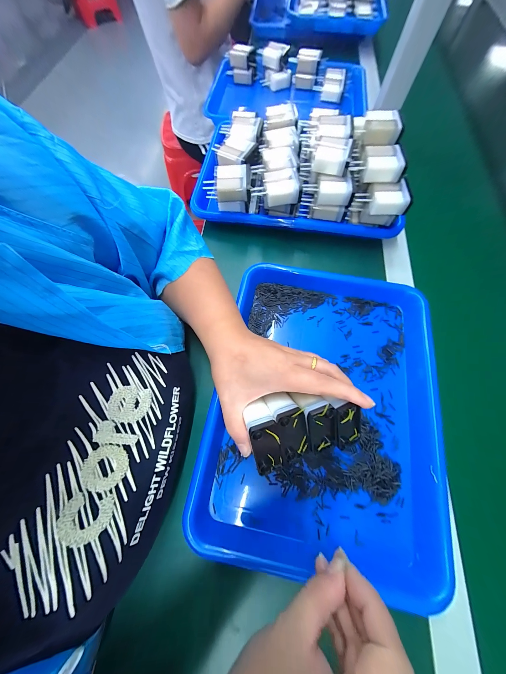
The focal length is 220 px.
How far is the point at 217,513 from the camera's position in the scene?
0.227 m

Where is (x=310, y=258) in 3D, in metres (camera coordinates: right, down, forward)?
(0.096, -0.132, 0.362)

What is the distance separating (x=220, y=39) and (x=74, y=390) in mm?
975

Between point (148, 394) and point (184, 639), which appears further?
point (184, 639)

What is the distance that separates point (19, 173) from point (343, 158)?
321 millimetres

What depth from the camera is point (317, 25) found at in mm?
538

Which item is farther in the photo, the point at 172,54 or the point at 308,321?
the point at 172,54

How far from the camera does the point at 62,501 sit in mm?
147

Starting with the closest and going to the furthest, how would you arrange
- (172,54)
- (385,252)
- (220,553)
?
1. (220,553)
2. (385,252)
3. (172,54)

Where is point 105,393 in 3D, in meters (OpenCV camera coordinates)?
(-0.111, 0.042, 0.162)

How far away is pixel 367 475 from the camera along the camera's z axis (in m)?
0.234

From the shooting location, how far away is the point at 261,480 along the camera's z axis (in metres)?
0.237

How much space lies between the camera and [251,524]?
225 mm

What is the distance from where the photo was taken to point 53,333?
13.5 centimetres

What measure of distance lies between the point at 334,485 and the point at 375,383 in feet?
0.422

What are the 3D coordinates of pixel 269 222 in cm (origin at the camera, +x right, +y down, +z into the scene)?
(2.6, -17.6, 33.2)

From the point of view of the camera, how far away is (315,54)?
465 mm

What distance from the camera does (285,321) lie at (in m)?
0.302

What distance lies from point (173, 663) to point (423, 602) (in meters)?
0.227

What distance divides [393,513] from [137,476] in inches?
10.11

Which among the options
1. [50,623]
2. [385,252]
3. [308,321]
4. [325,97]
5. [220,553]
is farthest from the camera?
[325,97]

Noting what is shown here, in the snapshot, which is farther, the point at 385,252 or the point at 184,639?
the point at 385,252

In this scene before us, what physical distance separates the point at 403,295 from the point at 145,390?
33.3cm
